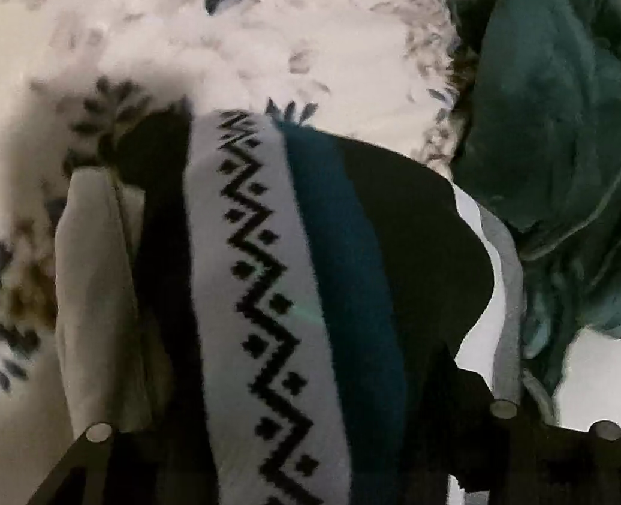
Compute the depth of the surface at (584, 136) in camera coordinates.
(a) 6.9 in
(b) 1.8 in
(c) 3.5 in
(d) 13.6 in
d
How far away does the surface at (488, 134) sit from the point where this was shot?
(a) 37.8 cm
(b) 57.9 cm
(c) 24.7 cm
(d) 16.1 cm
a
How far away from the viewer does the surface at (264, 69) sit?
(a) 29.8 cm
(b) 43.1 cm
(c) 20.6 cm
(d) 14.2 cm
c
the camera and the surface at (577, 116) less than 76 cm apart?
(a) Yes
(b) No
a
